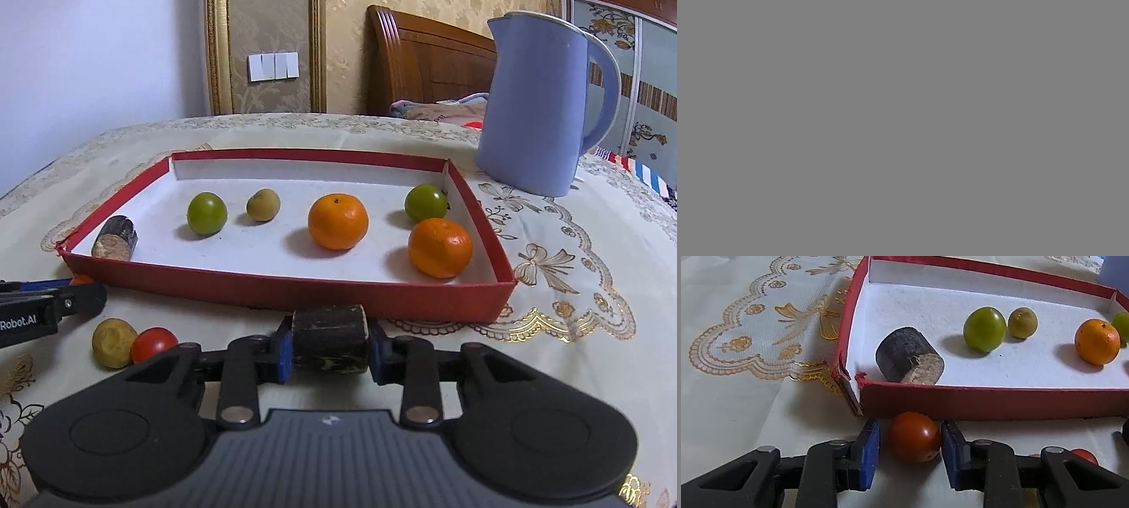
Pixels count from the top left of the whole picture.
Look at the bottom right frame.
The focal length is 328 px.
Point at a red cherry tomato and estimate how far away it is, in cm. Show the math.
Location: (914, 435)
Opposite edges: (914, 412), (914, 463)
Size in the image = 463 − 412 = 51 px
True size ≈ 2.4 cm
Distance from the camera = focal length × true size / size in the image = 328 × 2.4 / 51 = 15.4 cm
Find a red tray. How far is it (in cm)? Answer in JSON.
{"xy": [1023, 397], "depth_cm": 17.3}
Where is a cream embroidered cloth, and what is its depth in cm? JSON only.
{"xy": [696, 286], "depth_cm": 28.1}
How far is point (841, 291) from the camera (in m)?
0.292
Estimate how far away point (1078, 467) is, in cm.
8.3
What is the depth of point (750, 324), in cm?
24.1
